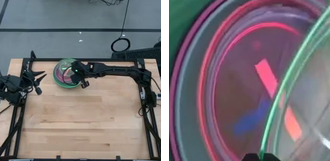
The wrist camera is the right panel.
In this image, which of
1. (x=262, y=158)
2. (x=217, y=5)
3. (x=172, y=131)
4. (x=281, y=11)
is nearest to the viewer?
(x=262, y=158)

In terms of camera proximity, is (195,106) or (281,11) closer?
(195,106)

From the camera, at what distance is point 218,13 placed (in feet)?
0.63

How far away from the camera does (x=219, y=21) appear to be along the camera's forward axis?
194 mm

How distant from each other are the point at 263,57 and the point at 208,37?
56 millimetres

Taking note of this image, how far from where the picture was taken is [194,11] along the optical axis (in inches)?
7.84

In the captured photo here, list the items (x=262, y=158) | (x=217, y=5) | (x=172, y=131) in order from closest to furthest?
(x=262, y=158)
(x=172, y=131)
(x=217, y=5)

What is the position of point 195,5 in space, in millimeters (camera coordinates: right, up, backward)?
(-36, 49, -199)

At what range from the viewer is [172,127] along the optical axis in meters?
0.17

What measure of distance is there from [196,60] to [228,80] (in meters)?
0.03

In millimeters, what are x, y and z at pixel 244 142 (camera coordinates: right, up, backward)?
(-4, -46, -216)

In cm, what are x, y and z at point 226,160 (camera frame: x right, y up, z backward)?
(-1.6, -5.5, -19.8)

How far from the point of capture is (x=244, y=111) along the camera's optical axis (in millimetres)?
220

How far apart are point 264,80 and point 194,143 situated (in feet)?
0.26

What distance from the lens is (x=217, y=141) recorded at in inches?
7.71

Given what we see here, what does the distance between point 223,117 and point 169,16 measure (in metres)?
0.07

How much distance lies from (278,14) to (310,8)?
30 millimetres

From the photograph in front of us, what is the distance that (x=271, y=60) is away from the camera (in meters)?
0.24

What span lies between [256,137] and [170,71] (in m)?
0.09

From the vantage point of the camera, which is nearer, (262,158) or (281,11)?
(262,158)

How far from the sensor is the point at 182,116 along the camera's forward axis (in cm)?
17.7

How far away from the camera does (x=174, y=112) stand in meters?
0.17

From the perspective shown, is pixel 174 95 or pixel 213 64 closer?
pixel 174 95
